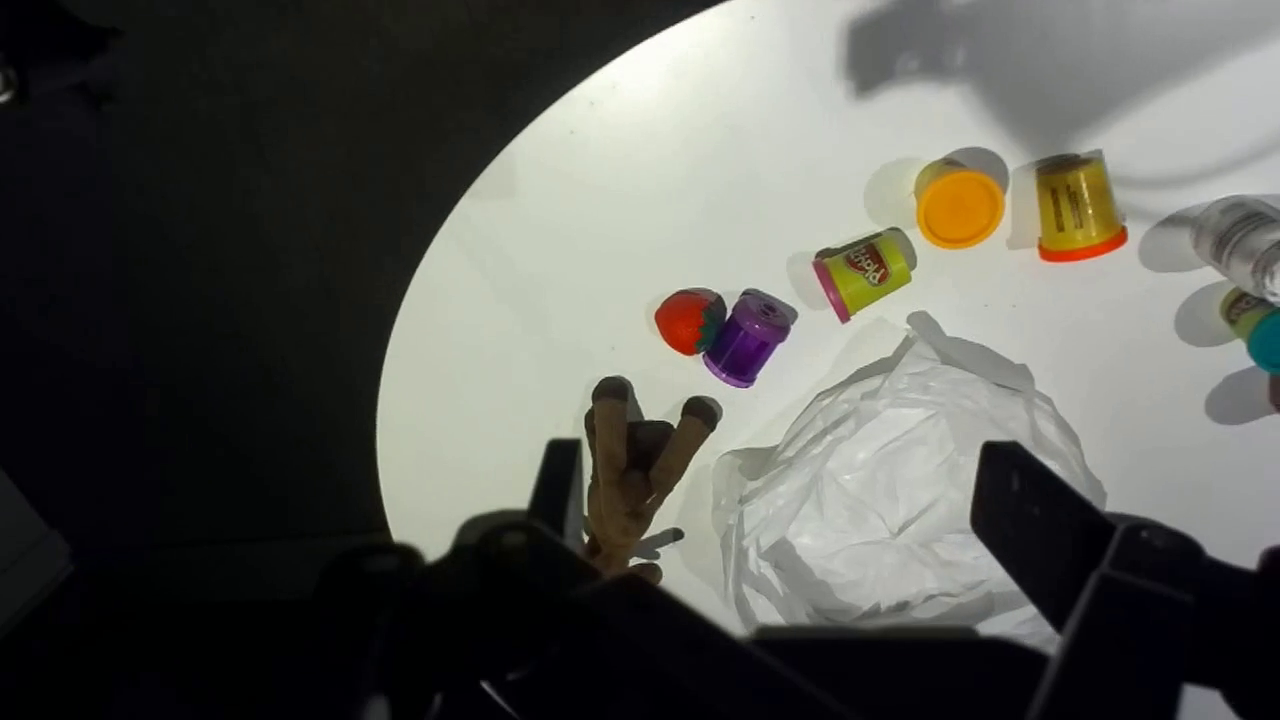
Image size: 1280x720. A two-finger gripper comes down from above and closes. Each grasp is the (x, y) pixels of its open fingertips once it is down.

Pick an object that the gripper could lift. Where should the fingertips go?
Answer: [[900, 226], [1002, 162]]

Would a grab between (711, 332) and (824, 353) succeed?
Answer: No

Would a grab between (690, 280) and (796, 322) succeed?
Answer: Yes

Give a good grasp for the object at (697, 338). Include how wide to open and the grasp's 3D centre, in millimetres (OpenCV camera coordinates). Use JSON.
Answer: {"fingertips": [[687, 364], [729, 283]], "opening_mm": 79, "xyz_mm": [50, -30, 570]}

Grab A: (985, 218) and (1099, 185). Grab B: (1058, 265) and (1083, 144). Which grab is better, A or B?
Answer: B

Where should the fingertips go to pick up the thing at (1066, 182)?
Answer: [[1020, 224], [1122, 184]]

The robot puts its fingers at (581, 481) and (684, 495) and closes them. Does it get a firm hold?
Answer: Yes

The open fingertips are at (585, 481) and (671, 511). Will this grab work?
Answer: Yes

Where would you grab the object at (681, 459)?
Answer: [[586, 482], [691, 486]]

